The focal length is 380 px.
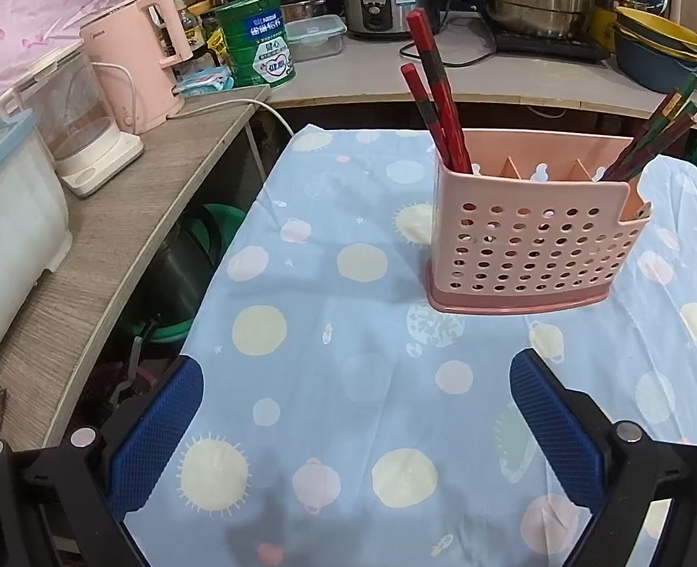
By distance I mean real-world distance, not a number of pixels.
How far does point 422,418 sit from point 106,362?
0.58 metres

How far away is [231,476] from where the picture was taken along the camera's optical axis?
10.17 inches

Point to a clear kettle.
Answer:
(76, 121)

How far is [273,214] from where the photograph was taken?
43.1cm

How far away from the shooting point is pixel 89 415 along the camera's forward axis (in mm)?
555

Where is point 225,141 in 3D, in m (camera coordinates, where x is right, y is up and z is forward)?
(-0.180, 0.203, 0.504)

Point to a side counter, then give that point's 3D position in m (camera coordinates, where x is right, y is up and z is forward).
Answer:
(106, 263), at (-0.272, 0.016, 0.364)

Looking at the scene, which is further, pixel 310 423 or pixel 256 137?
pixel 256 137

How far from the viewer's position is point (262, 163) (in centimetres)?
74.3

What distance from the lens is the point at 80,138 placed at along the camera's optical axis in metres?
0.48

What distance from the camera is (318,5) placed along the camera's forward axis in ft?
2.71

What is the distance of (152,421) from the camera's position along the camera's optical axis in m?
0.08

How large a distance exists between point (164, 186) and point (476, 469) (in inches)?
18.47

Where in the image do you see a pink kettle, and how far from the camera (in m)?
(140,60), 0.488 m

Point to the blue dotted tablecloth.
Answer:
(365, 337)

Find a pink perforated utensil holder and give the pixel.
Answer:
(534, 244)

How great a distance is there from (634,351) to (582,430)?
11.17 inches

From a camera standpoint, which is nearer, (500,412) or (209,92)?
(500,412)

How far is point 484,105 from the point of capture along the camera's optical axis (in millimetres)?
585

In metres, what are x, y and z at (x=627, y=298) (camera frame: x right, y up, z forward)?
(0.273, -0.023, 0.299)

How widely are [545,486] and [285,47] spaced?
0.77 meters

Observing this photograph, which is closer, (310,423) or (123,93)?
(310,423)
